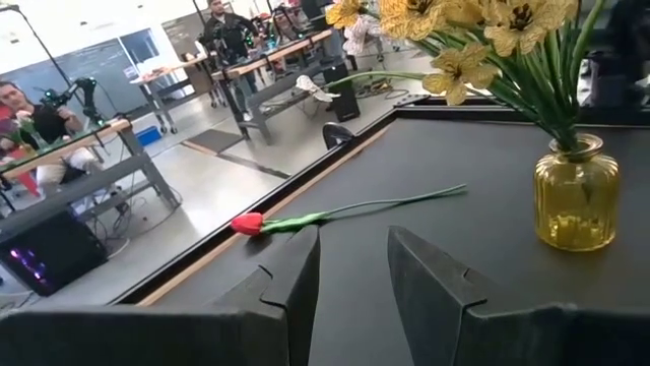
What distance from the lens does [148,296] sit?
460mm

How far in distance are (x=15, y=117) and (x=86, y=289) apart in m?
1.64

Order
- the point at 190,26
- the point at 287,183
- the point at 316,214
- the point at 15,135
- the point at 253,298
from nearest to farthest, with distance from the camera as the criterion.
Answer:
the point at 253,298 → the point at 316,214 → the point at 287,183 → the point at 15,135 → the point at 190,26

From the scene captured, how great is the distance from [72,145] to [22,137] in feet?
1.69

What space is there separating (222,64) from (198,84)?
1529mm

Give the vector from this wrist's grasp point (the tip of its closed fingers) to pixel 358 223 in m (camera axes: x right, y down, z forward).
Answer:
(0.032, 0.031, 0.336)

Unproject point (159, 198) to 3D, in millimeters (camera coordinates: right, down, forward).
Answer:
(-1761, 136, 3454)

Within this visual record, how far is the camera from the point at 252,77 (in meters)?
3.58

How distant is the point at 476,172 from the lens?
45.2cm

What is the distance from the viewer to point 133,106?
4291 millimetres

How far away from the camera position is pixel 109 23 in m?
4.01

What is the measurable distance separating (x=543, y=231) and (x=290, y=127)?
392.9 centimetres

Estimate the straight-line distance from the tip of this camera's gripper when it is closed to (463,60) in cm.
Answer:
12.3

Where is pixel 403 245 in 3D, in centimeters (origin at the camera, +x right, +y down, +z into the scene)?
(2.0, 1.6, 8.8)

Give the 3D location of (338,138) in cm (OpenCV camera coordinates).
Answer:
(2.4, -9.8, 68.4)

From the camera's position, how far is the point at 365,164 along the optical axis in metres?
0.59

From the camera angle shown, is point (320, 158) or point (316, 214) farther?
point (320, 158)

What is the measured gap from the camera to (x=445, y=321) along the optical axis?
0.07 meters

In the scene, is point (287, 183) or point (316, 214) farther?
point (287, 183)

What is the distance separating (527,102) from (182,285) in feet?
1.49

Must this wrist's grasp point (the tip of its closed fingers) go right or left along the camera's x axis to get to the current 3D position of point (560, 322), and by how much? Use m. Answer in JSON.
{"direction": "right", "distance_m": 0.018}

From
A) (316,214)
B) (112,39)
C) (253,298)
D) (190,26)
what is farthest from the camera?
(190,26)

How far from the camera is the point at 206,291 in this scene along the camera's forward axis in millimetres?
425

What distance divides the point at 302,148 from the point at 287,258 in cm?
336.2

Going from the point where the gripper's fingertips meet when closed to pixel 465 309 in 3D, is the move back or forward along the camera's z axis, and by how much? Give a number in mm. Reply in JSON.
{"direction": "back", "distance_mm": 50}

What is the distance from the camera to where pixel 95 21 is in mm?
3929
